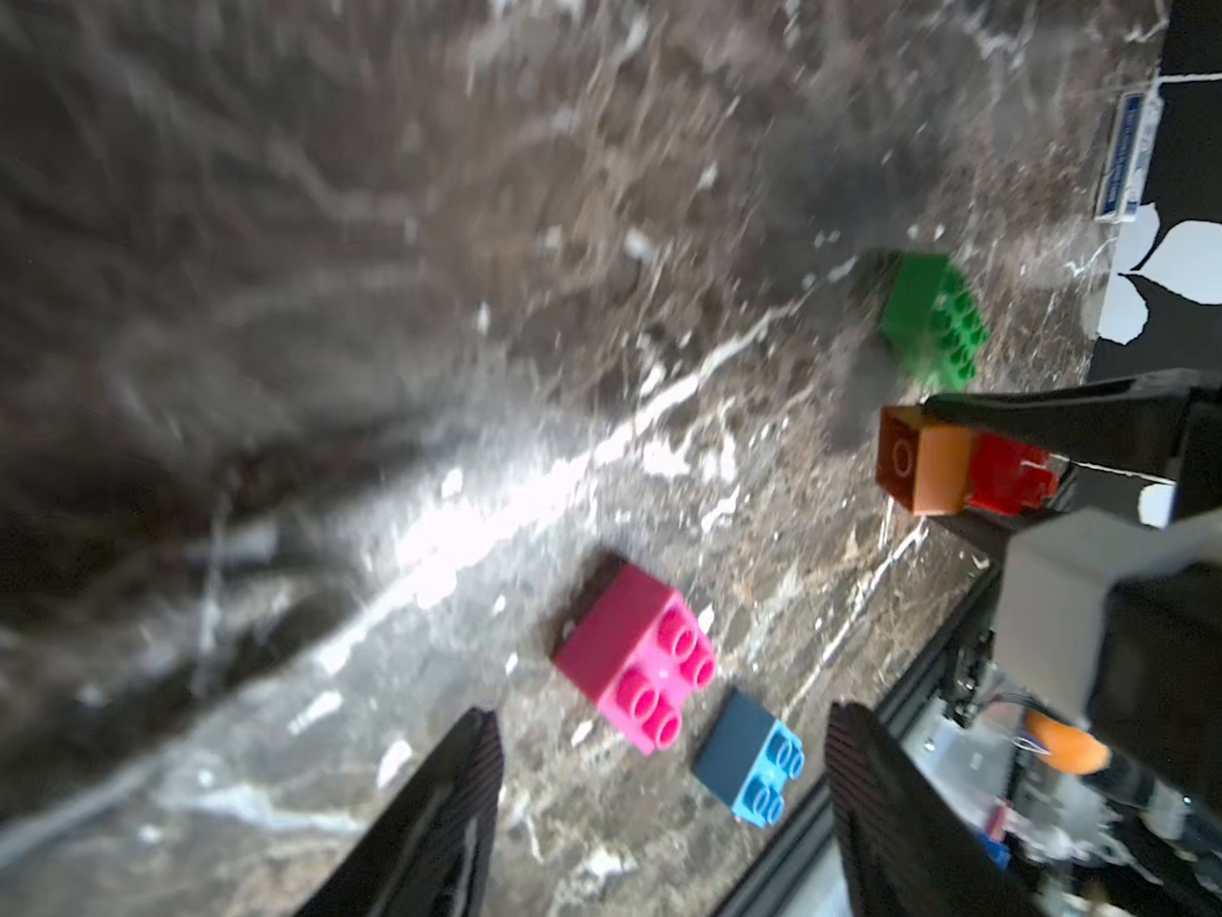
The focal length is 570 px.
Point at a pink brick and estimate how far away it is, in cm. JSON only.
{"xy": [639, 652], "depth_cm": 13.9}
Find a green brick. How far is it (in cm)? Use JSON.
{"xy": [932, 325], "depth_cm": 22.6}
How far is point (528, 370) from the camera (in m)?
0.12
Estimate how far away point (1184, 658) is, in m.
0.09
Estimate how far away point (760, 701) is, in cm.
23.2
